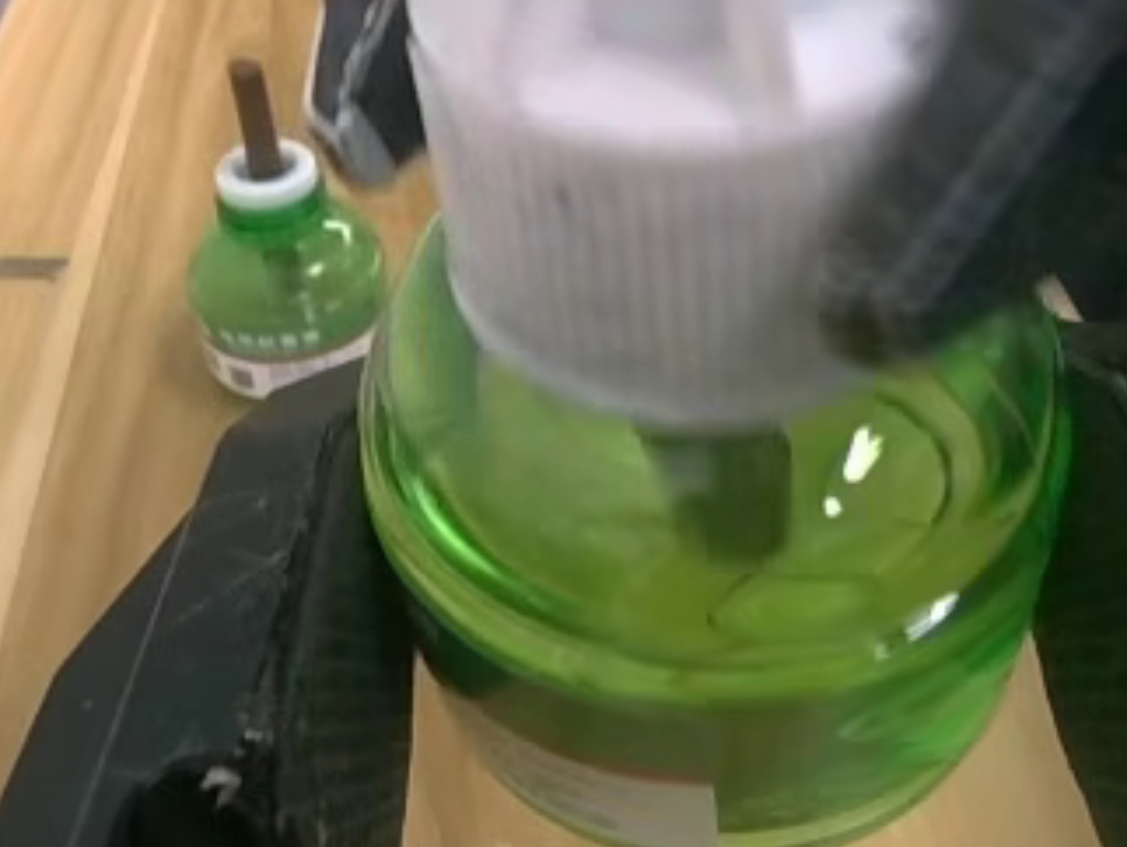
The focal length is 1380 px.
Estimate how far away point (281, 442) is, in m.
0.08
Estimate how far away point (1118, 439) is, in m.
0.07
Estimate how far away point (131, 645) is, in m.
0.07
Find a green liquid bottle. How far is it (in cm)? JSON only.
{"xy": [722, 645], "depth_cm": 7.0}
